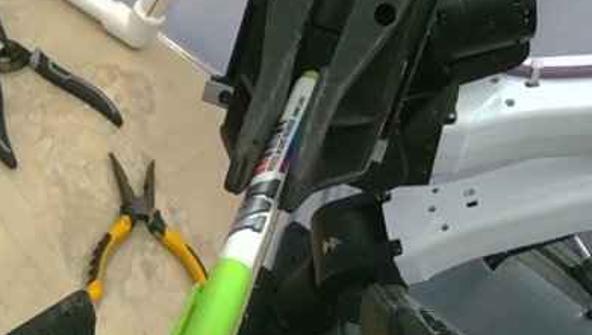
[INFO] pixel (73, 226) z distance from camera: 524 mm
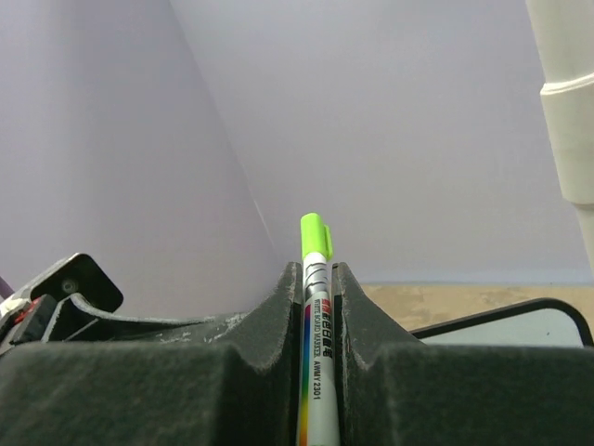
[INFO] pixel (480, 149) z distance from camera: 582 mm
